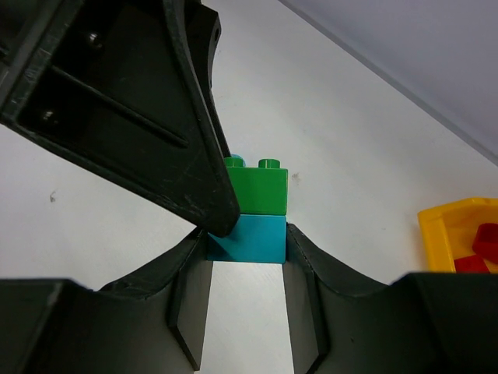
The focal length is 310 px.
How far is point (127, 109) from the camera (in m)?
0.108
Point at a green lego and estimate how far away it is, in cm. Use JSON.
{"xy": [260, 186], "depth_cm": 12.5}
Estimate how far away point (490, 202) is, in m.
0.351
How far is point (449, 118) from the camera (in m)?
0.516
